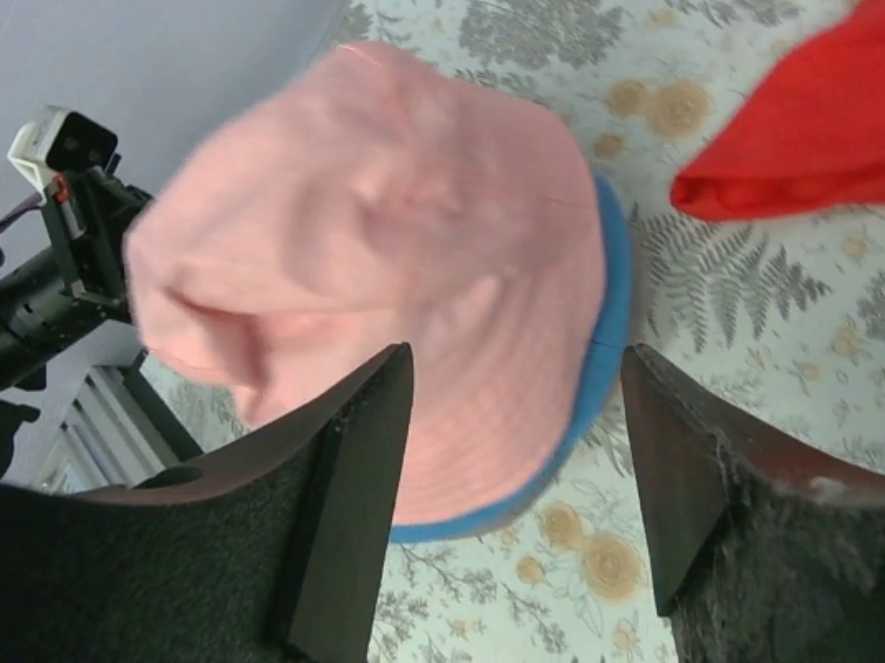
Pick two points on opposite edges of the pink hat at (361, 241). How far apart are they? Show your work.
Real span ≈ 18.9 cm
Endpoints: (211, 139), (576, 388)
Span in pixels = √((576 - 211)² + (388 - 139)²) = 442 px
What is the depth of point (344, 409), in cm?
10.2
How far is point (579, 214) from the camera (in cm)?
31.2
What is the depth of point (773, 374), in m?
0.396
